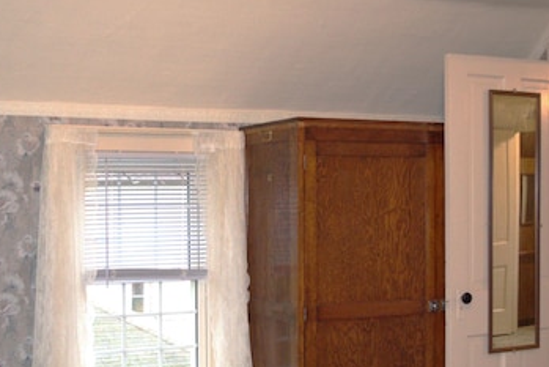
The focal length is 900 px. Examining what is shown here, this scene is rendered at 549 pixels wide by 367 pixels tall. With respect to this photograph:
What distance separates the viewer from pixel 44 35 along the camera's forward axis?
4.24m

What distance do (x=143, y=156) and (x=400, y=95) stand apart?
1643 mm

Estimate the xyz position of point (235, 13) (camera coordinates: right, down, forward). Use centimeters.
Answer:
(-20, -84, 450)

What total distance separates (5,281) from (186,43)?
1.51 meters

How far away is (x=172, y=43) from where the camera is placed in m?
4.52

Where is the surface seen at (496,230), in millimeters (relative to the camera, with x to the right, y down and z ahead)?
(1193, 257, 4901)

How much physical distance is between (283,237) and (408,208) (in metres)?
0.70

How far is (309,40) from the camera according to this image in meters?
4.82

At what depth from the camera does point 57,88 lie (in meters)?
4.53

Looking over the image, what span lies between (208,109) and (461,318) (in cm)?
177

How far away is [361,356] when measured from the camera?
4.65 metres

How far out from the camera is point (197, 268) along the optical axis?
4908 millimetres

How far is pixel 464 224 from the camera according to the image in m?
4.76

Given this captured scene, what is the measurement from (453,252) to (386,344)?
23.4 inches

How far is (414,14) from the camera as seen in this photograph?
496 centimetres

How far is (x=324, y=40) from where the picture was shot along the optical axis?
4860 mm

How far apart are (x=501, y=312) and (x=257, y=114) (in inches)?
68.1

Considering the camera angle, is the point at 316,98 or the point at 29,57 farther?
the point at 316,98

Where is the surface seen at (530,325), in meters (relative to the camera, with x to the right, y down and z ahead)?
(1.42, 0.79, 5.02)
